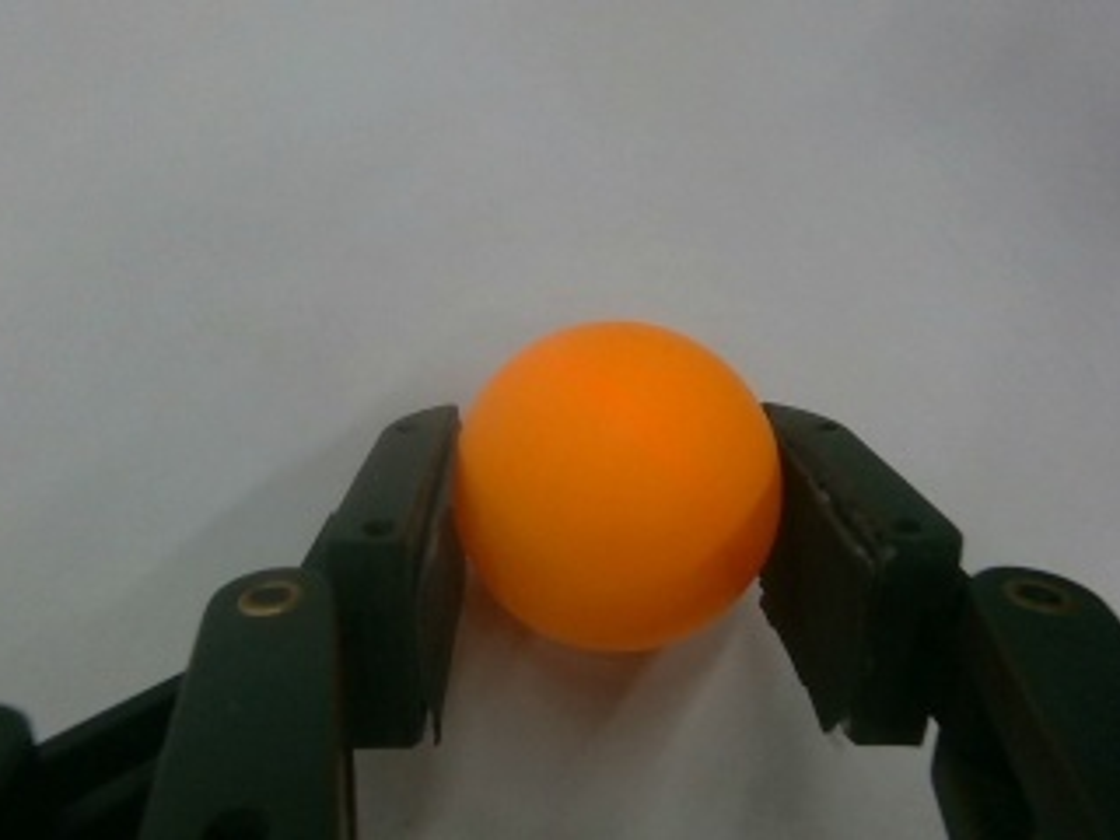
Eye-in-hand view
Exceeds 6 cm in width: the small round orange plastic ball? no
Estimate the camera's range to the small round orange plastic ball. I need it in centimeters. 7.3
